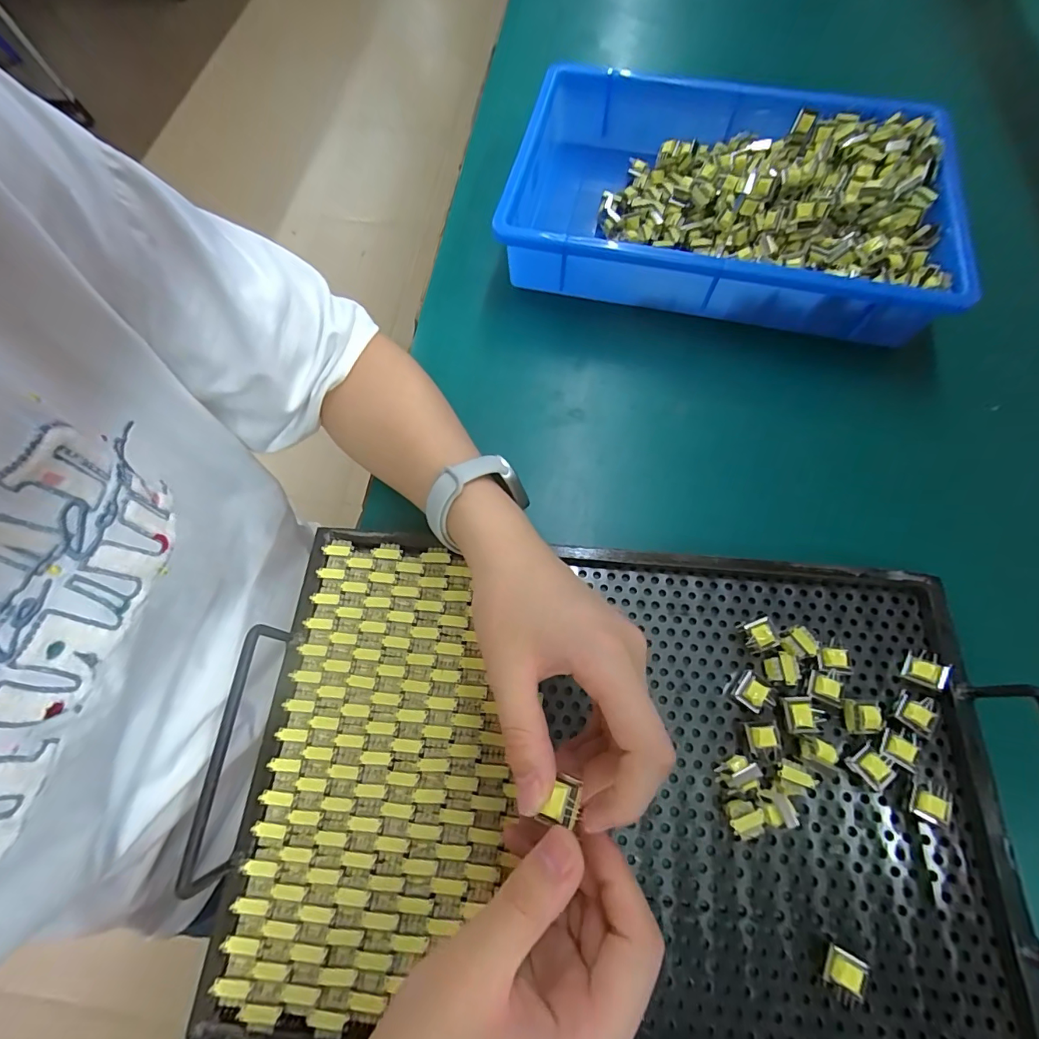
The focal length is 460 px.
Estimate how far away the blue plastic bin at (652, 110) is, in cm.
43.7
